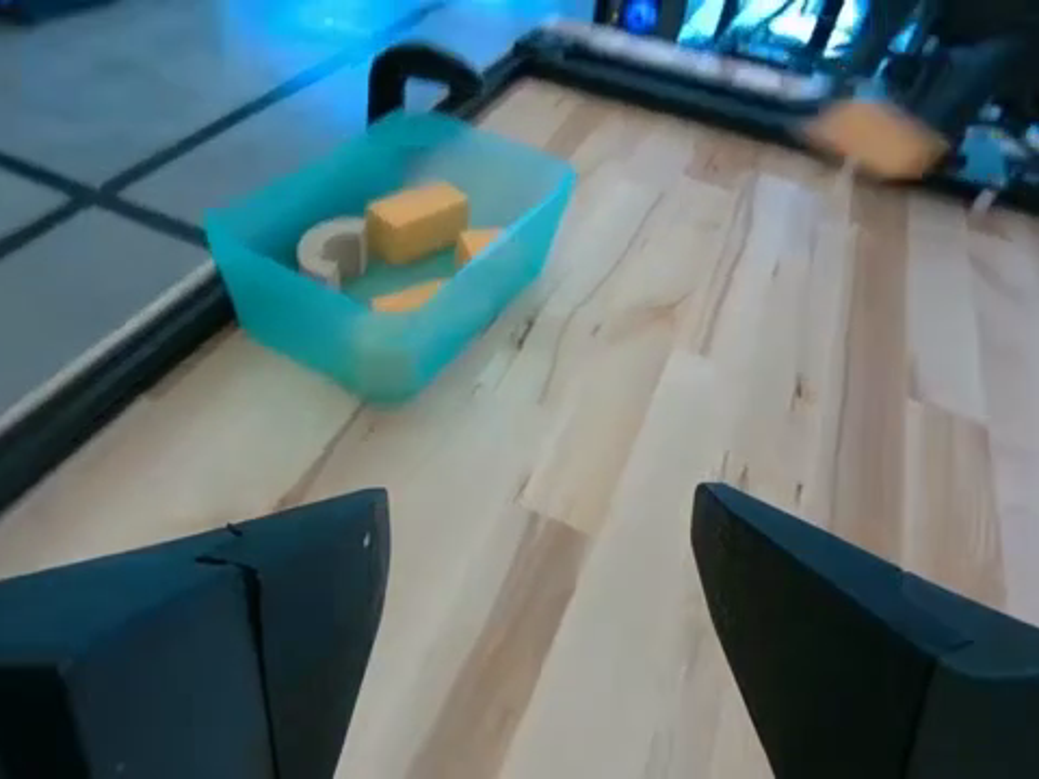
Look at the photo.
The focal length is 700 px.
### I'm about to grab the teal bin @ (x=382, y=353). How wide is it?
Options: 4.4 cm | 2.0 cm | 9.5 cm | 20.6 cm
20.6 cm

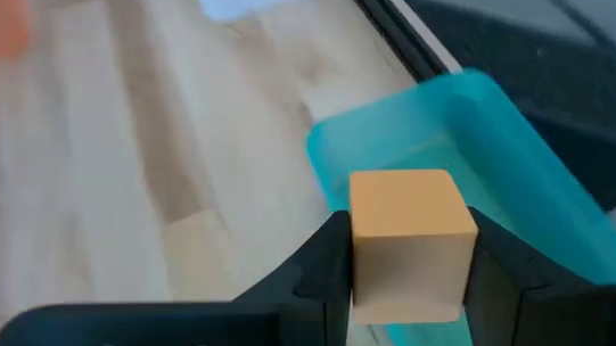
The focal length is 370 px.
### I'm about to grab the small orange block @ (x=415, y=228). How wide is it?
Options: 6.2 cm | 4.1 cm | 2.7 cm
2.7 cm

